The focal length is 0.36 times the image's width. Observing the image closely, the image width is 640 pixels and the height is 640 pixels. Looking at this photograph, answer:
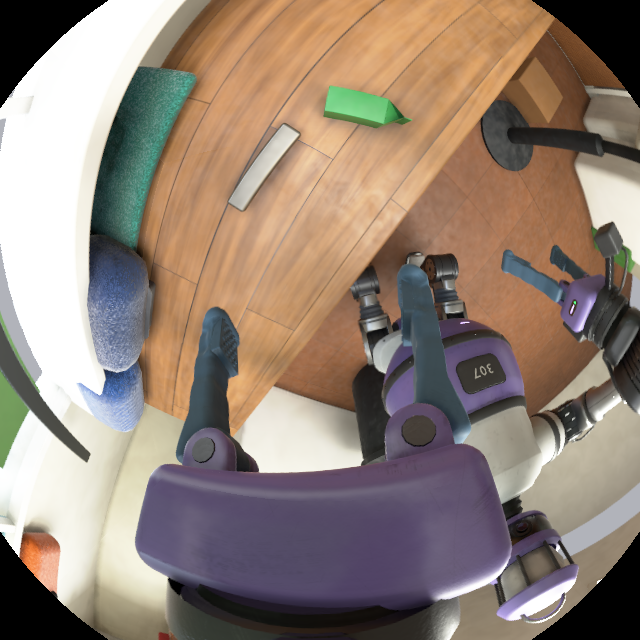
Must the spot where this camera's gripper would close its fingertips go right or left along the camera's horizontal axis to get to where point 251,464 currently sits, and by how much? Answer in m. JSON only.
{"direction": "left", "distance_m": 0.020}

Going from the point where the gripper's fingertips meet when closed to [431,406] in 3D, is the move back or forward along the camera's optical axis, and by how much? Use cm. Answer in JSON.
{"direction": "back", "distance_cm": 8.0}

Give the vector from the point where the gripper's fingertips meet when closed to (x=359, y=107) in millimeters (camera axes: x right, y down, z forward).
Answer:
(66, -317, 110)

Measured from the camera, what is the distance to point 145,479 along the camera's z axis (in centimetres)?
128.2

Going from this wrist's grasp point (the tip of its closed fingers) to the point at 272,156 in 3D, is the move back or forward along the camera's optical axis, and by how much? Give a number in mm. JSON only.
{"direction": "forward", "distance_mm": 181}

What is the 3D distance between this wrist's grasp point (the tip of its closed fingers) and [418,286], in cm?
6.1

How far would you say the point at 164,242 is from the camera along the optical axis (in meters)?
0.411

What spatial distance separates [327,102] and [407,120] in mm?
133

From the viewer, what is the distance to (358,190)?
1.225ft

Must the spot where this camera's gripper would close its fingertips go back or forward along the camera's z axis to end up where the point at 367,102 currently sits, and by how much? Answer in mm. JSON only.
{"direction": "forward", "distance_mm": 104}

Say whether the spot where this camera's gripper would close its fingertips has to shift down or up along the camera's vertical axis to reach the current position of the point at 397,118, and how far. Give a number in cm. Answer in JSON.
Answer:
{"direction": "up", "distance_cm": 32.2}

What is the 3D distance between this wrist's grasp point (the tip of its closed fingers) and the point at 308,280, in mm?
357

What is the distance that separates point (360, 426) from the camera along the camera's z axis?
1419mm

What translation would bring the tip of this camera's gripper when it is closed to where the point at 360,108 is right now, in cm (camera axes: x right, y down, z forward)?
(6.7, -31.6, 11.1)

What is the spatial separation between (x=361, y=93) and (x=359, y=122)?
0.058 m

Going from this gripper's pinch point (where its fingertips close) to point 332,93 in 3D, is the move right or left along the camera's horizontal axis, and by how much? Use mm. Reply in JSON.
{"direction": "right", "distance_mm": 24}

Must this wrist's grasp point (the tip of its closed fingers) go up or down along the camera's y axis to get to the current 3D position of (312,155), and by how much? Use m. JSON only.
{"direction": "up", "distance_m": 0.279}

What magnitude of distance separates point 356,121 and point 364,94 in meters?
0.055

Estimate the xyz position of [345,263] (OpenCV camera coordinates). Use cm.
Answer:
(5.2, -11.6, 46.2)

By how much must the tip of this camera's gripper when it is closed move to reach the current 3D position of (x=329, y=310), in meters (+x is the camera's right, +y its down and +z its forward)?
(0.027, -0.013, 0.396)
